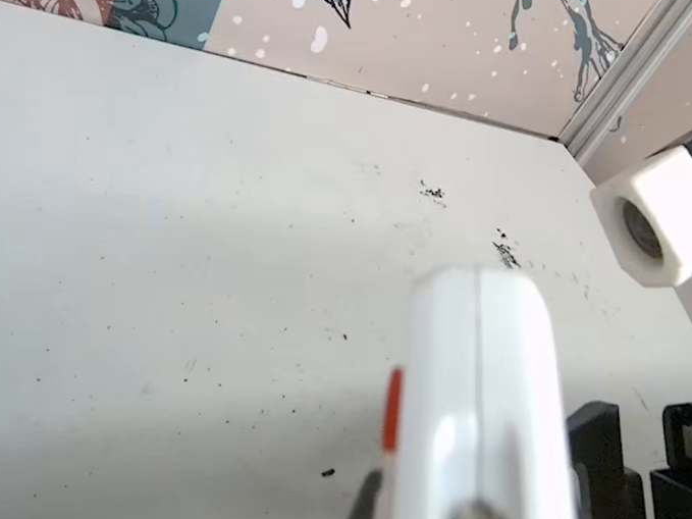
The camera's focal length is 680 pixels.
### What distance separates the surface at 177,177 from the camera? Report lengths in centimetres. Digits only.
50.0

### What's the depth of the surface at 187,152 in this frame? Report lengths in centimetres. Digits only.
52.2

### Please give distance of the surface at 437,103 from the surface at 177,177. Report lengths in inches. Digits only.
16.8

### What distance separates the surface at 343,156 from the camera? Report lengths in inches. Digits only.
24.4

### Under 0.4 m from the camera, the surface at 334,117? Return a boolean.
False

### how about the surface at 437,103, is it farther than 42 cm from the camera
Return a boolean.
True

